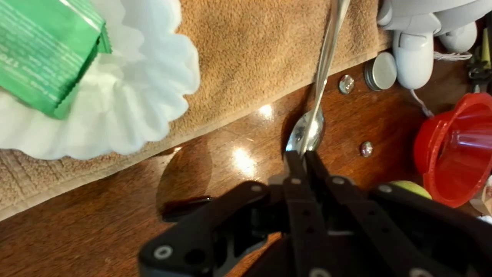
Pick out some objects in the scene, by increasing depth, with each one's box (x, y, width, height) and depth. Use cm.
green packet: [0, 0, 111, 119]; 15.0 cm
white scalloped bowl: [0, 0, 200, 160]; 18.5 cm
tan towel: [0, 0, 388, 220]; 24.4 cm
white plastic device: [377, 0, 115, 89]; 28.3 cm
red plastic funnel: [414, 93, 78, 114]; 39.4 cm

